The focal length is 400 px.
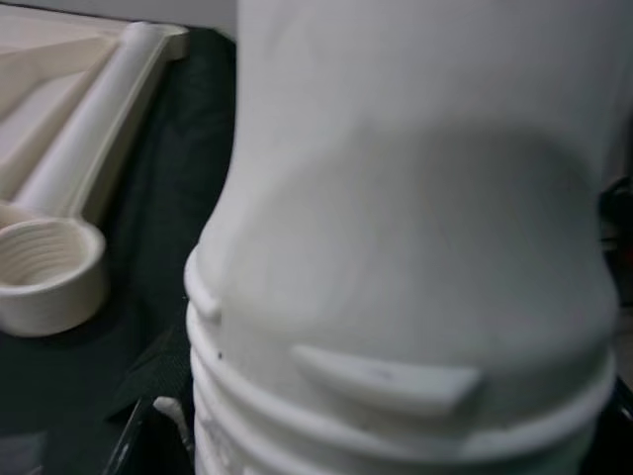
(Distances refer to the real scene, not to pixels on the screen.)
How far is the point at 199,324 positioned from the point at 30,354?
0.619ft

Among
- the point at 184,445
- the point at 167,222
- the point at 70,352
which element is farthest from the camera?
the point at 167,222

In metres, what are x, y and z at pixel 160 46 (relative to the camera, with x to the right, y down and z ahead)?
(-0.189, -0.226, 0.461)

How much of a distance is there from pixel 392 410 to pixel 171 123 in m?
0.405

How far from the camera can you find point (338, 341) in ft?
0.169

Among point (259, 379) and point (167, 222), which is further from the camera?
point (167, 222)

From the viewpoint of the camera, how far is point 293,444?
0.189 ft

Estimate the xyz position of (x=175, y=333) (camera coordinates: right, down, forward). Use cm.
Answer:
(-2.7, 1.7, 7.3)

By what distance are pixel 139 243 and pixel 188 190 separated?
0.215 feet

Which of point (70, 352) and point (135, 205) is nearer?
point (70, 352)

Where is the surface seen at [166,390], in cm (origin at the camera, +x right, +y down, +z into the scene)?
(-2.5, 2.4, 6.4)

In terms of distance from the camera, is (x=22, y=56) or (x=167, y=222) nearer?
(x=167, y=222)

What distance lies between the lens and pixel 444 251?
0.048 metres

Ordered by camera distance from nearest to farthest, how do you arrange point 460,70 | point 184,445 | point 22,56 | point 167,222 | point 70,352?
point 460,70
point 184,445
point 70,352
point 167,222
point 22,56

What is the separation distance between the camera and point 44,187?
0.788 feet

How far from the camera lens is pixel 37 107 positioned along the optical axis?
1.233 ft

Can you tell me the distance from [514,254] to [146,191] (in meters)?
0.307

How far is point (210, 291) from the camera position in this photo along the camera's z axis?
63mm

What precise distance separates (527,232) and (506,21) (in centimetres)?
2.5

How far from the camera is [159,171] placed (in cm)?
33.0

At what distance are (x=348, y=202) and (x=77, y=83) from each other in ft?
1.585

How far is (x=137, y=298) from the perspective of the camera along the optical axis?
0.230 meters

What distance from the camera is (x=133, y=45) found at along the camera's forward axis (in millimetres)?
448
